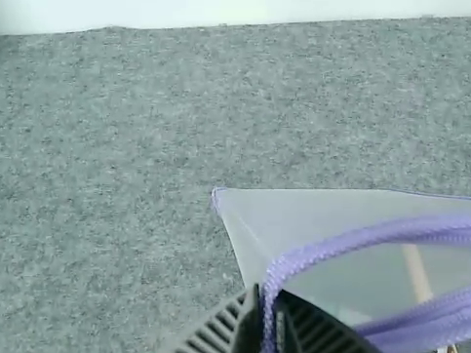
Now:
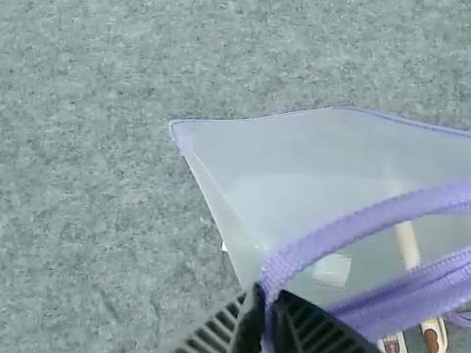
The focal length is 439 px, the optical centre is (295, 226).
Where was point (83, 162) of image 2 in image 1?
[117, 219]
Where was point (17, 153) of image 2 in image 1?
[56, 210]
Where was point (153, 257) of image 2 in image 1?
[175, 311]
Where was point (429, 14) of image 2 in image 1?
[438, 104]
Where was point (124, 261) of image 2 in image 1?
[146, 313]
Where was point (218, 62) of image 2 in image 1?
[247, 138]
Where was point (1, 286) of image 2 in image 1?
[23, 332]
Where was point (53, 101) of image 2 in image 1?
[95, 166]
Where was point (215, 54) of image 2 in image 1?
[244, 131]
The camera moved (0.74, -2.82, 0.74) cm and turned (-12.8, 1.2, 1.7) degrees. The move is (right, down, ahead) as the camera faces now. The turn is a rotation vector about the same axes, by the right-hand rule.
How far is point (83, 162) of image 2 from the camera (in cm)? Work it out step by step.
In image 1: (117, 219)
Lens distortion: small
With the camera's turn undone = (117, 219) rotated by (12.8, -1.2, -1.7) degrees = (99, 124)
Disparity in y = 124 − 162 = -38 px
Pixels from centre = 124 − 226 = -102 px
Depth = (focal length × move down − pixels from centre × move ahead) ÷ disparity = (439 × (-2.82) − (-102) × 0.74) ÷ (-38) = (-1237.98 − (-75.48)) ÷ (-38) = -1162.5 ÷ (-38) = 30.6 cm
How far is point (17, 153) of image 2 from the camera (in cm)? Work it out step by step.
In image 1: (56, 210)
Lens distortion: small
With the camera's turn undone = (56, 210) rotated by (12.8, -1.2, -1.7) degrees = (34, 116)
Disparity in y = 116 − 153 = -37 px
Pixels from centre = 116 − 226 = -110 px
Depth = (focal length × move down − pixels from centre × move ahead) ÷ disparity = (439 × (-2.82) − (-110) × 0.74) ÷ (-37) = (-1237.98 − (-81.4)) ÷ (-37) = -1156.58 ÷ (-37) = 31.3 cm
